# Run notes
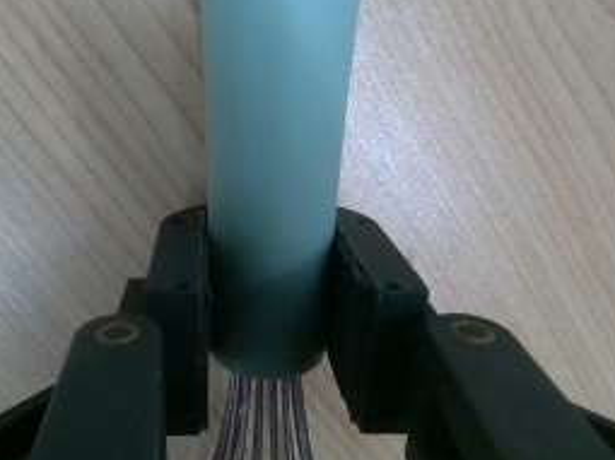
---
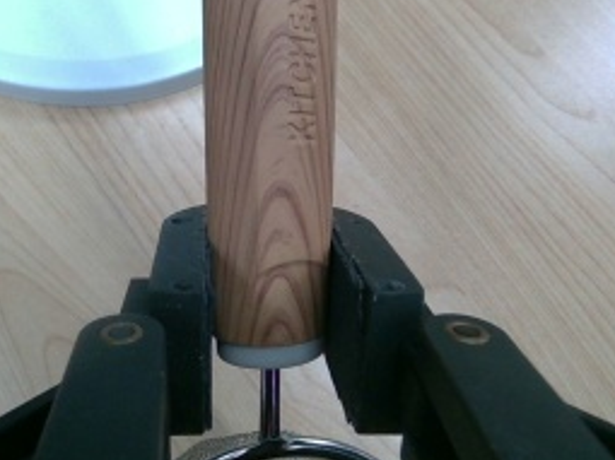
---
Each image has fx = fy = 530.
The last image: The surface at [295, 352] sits 9 centimeters from the camera.
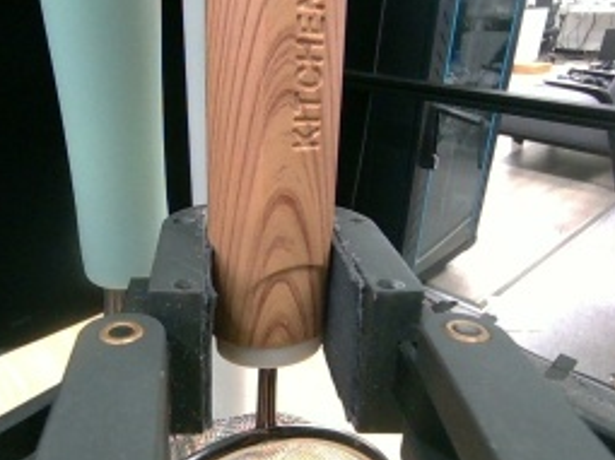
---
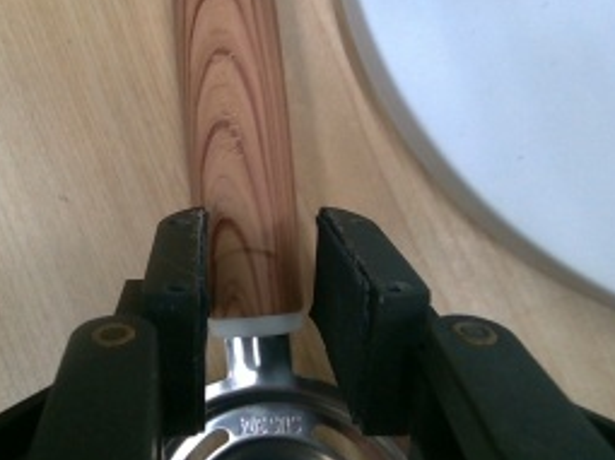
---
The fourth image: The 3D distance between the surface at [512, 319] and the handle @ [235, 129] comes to 8 centimeters.
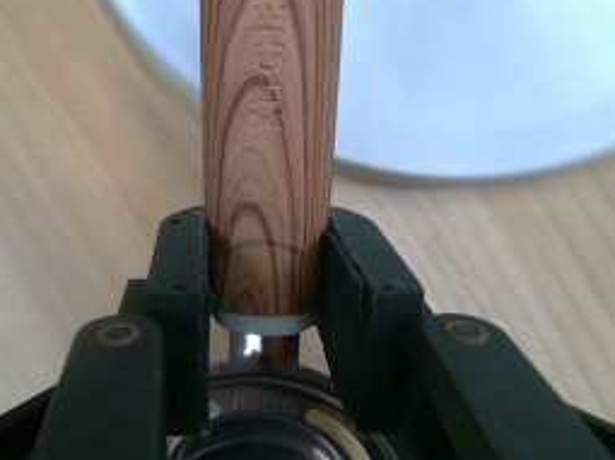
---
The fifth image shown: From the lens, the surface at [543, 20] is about 14 centimeters away.
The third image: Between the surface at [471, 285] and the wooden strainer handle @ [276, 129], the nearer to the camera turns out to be the wooden strainer handle @ [276, 129].
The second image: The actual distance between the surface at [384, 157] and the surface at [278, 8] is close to 13 centimeters.
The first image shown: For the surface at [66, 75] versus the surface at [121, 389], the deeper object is the surface at [66, 75].
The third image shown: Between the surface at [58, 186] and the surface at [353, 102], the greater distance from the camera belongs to the surface at [353, 102].
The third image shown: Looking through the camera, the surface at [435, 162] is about 157 centimeters away.
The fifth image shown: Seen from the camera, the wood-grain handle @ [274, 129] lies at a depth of 9 centimeters.
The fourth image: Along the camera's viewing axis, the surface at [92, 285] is 12 centimeters out.
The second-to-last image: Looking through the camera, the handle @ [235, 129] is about 11 centimeters away.
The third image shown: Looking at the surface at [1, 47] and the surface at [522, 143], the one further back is the surface at [522, 143].
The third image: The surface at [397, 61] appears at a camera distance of 143 centimeters.
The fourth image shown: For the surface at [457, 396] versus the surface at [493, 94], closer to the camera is the surface at [457, 396].
